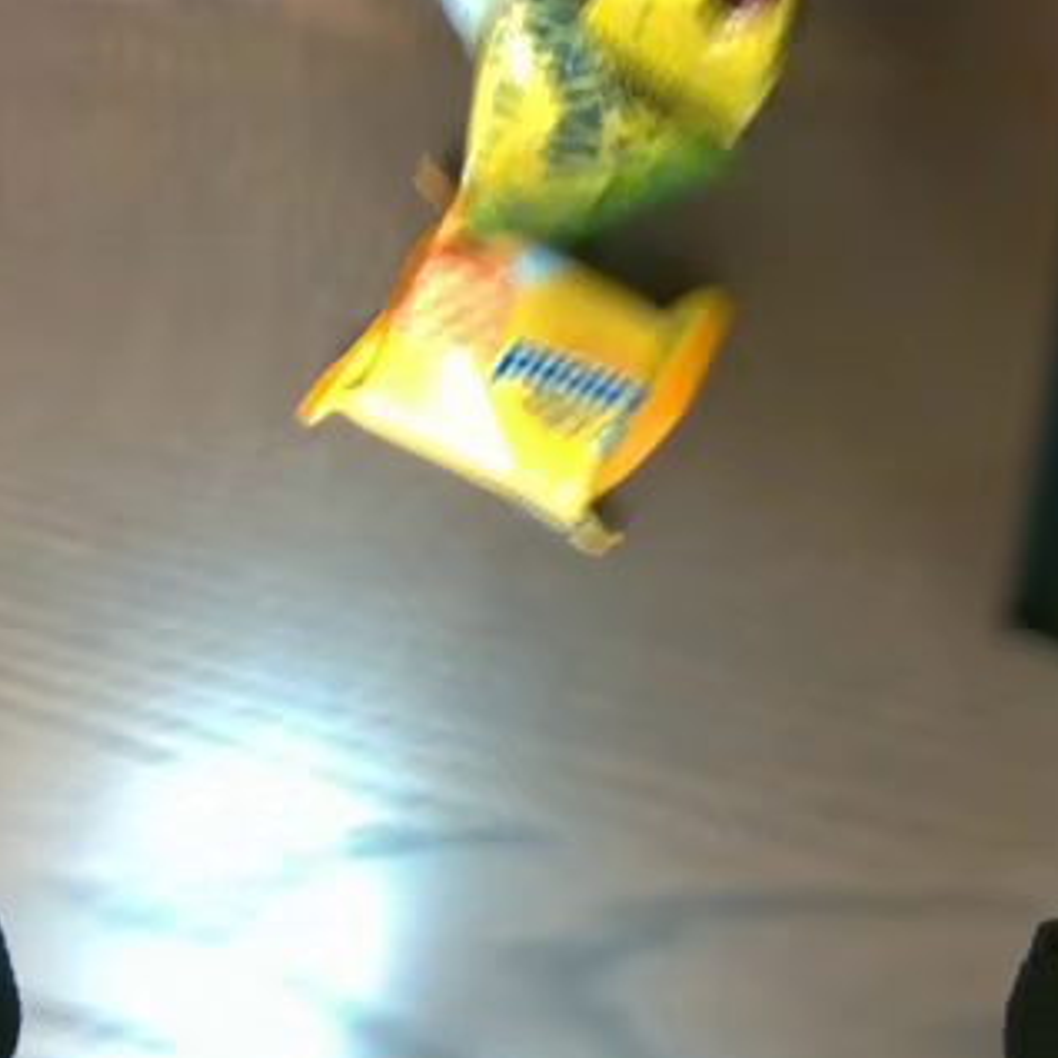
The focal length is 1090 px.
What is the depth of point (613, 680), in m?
0.265
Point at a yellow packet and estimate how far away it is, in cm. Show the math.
Pixel: (520, 370)
Edges: (392, 303), (670, 429)
Span in the image = sqrt((670 - 392)^2 + (429 - 303)^2) = 305 px
Actual span ≈ 6.8 cm
Depth = focal length * actual span / span in the image = 1090 * 6.8 / 305 = 24.3 cm
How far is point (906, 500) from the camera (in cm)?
26.0
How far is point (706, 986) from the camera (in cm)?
27.3
